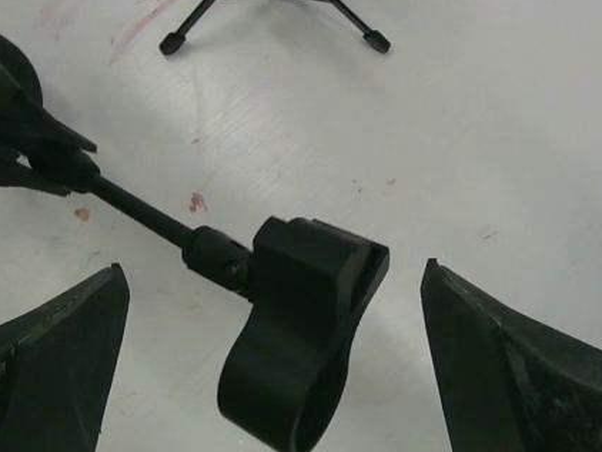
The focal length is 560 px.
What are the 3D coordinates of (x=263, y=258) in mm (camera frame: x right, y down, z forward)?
(-15, 13, 230)

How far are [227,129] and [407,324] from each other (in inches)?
8.17

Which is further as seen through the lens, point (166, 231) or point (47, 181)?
point (47, 181)

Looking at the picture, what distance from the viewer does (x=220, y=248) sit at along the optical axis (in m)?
0.26

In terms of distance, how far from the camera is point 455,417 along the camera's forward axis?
12.0 cm

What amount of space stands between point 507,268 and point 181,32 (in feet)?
1.03

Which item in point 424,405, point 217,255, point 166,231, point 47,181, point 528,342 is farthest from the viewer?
point 424,405

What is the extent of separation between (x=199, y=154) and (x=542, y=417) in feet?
1.30

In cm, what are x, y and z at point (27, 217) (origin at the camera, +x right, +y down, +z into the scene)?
(-21.9, -0.7, 44.6)

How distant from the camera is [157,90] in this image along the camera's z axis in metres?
0.45

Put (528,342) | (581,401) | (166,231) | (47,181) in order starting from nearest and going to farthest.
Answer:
1. (581,401)
2. (528,342)
3. (166,231)
4. (47,181)

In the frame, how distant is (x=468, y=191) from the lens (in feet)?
1.43

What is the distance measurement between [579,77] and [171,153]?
13.08 inches

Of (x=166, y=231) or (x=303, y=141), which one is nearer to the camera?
(x=166, y=231)

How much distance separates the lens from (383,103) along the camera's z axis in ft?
1.46

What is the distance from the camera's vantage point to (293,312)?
230 millimetres

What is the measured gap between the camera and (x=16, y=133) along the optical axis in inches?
11.53

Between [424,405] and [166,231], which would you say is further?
[424,405]

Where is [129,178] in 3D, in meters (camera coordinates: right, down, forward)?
(-0.138, -0.038, 0.447)

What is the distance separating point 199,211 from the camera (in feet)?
1.45

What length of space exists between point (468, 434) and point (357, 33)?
0.39 m

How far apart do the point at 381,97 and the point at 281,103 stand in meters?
0.08

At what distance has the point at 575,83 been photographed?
1.449ft
